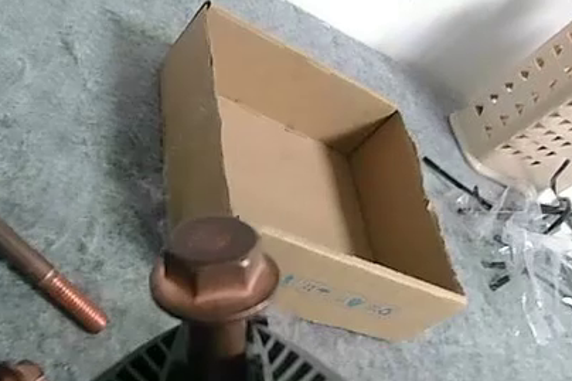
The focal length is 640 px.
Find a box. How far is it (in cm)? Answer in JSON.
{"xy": [278, 143], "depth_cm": 39.8}
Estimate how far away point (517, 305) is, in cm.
48.1
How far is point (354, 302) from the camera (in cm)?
31.0
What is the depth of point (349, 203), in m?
0.411
